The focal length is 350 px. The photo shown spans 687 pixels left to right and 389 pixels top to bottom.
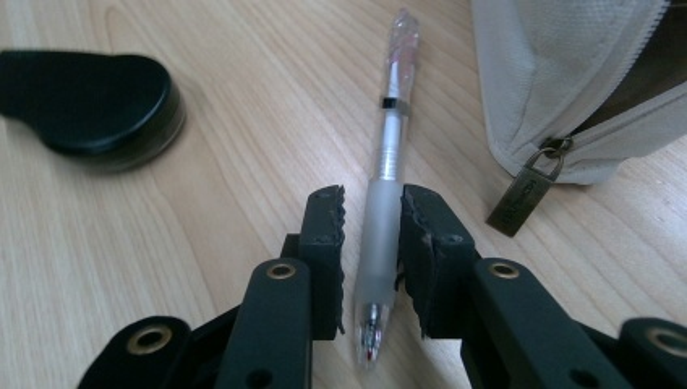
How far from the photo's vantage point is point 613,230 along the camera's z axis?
0.11 m

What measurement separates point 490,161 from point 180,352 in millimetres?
114

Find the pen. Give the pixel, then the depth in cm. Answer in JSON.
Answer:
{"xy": [388, 174], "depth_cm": 9.8}

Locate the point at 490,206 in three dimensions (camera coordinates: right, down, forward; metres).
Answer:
(0.050, 0.004, 0.118)

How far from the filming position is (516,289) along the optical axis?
6.2 centimetres

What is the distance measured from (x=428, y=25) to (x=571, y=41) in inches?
4.06

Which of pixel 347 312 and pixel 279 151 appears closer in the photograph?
pixel 347 312

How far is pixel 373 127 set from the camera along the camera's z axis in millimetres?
137

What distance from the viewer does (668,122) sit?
0.09m

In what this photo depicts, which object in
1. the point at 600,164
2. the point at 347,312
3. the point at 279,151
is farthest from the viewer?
the point at 279,151

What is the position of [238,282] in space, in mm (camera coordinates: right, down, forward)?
(-32, 27, 108)

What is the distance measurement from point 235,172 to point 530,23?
10.1 cm

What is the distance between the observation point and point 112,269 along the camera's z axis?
11.1 cm

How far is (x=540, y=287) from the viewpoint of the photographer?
0.206ft

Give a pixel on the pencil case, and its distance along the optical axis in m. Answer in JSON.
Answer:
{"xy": [559, 89], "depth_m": 0.086}

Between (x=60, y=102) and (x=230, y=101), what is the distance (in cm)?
5.9

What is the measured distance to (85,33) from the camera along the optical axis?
0.561ft

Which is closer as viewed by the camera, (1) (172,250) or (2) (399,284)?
(2) (399,284)

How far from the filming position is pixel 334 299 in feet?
0.24
